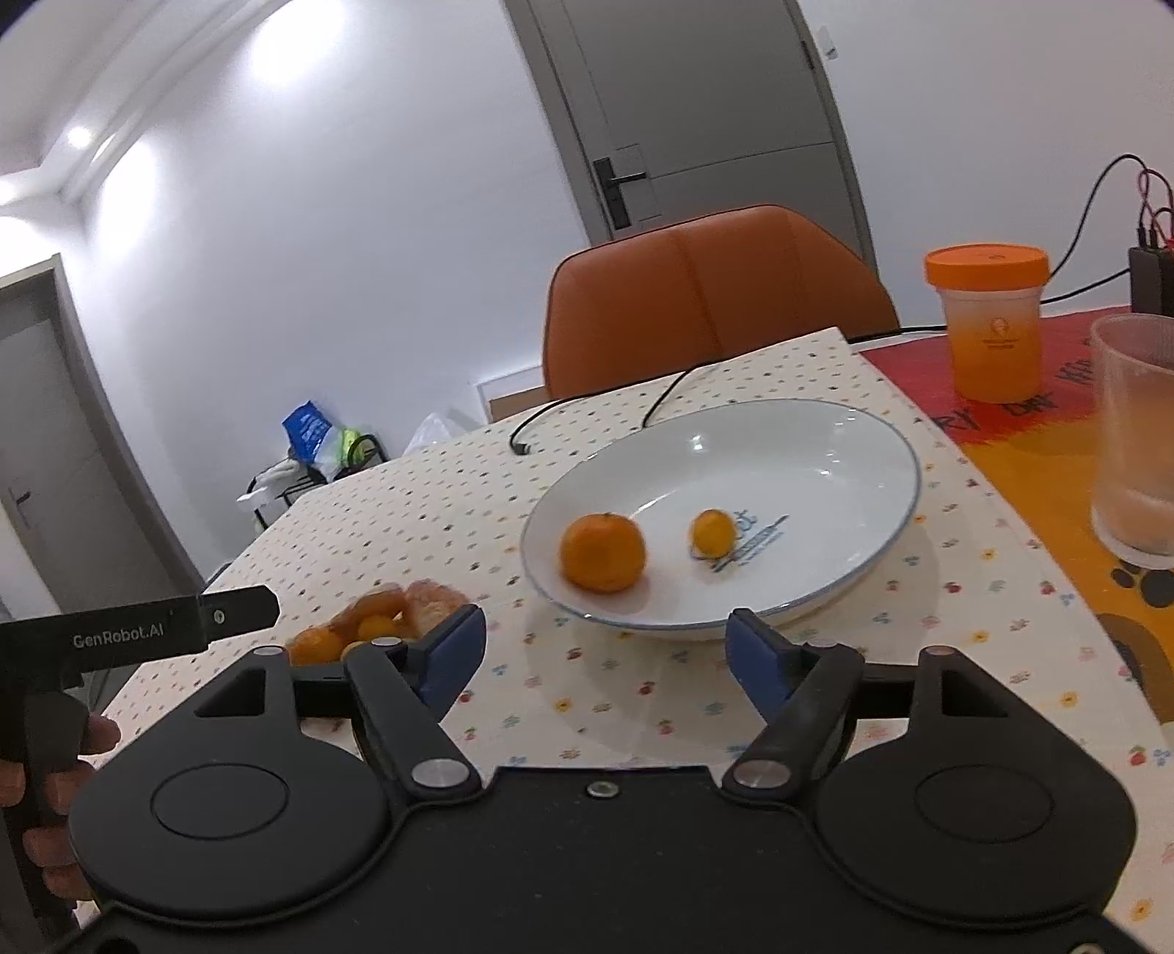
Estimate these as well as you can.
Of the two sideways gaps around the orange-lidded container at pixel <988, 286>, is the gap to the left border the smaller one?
No.

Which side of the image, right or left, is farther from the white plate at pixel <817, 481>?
Left.

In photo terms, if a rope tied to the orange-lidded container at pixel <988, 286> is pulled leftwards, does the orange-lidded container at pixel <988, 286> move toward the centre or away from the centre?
Toward the centre.

